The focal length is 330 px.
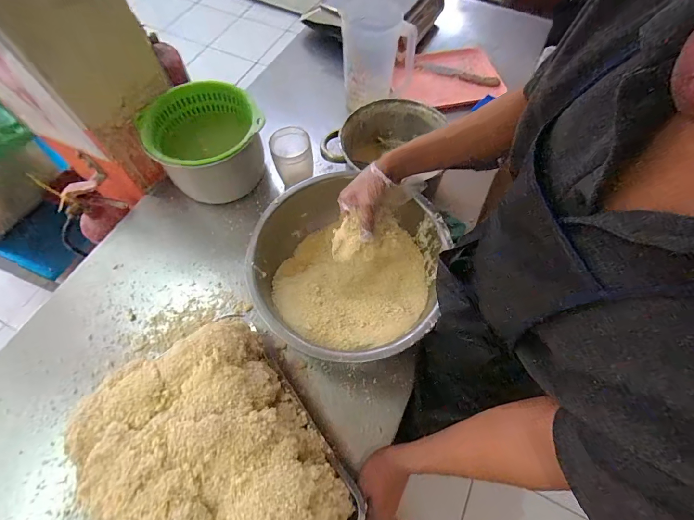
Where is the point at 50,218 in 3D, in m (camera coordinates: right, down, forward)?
(-1.364, -0.191, 1.524)

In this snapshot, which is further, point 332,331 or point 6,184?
point 6,184

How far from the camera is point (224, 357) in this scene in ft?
1.454

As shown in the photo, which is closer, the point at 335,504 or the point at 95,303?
the point at 335,504

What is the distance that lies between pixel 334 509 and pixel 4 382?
623 mm

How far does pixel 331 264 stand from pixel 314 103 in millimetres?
653

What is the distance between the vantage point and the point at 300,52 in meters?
1.002

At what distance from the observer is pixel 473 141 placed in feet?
1.653

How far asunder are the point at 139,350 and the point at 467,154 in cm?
66.5

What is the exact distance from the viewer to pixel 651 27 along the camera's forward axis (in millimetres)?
1171

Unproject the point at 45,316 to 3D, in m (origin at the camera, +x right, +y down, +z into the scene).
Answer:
(-0.582, 0.109, 0.640)

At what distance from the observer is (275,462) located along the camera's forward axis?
407mm

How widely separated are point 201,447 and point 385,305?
334 mm

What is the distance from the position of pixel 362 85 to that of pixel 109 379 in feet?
2.531

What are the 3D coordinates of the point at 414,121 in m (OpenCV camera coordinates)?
(0.154, -0.316, 0.758)

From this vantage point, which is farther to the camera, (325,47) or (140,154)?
(325,47)

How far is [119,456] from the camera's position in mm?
398

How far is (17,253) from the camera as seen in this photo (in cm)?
146.1

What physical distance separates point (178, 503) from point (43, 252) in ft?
5.602

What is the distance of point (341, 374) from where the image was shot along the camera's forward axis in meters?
0.594

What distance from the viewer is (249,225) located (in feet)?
2.362

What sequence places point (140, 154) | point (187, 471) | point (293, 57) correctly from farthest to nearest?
point (293, 57), point (140, 154), point (187, 471)

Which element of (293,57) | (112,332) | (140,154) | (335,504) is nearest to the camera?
(335,504)
